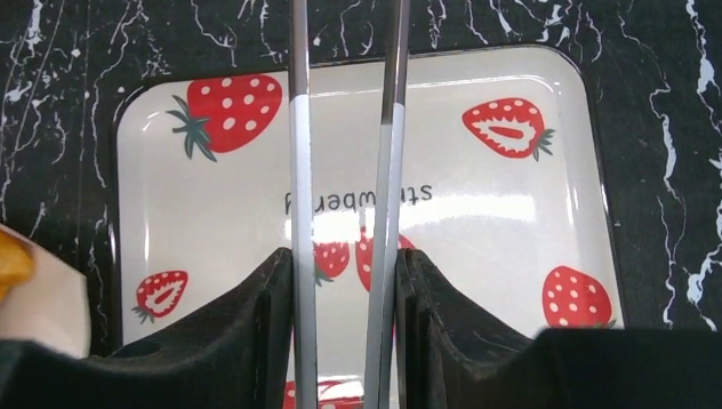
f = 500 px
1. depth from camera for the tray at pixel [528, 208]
Roughly 357 mm.
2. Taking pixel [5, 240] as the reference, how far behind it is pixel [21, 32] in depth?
Roughly 86 mm.
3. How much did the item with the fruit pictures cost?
Can't tell from the photo
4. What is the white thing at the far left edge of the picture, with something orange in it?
Possibly a bowl or cup
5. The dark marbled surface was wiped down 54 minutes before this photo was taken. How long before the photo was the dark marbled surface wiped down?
54 minutes
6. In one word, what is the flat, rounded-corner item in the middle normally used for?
Serving
